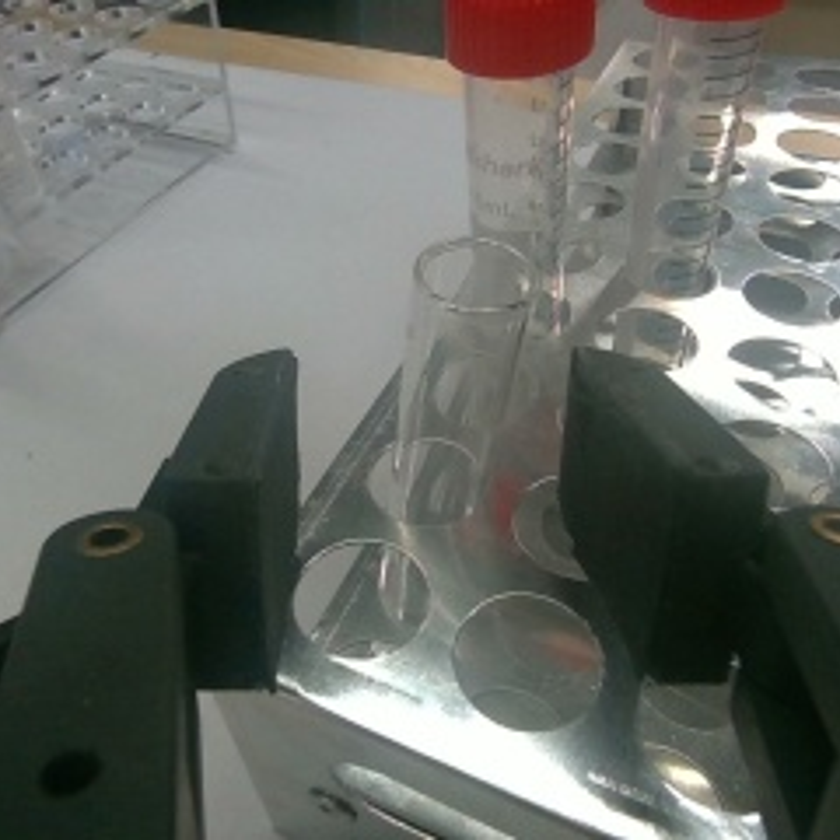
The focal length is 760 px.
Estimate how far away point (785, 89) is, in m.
0.219
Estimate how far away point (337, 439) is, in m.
0.228
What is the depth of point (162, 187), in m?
0.330
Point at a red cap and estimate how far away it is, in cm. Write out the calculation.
Location: (516, 40)
Edge pixels: (446, 38), (593, 38)
Span in pixels = 593 - 446 = 147 px
Physical span ≈ 2.0 cm
Distance = focal length × physical span / span in pixels = 760 × 2.0 / 147 = 10.3 cm
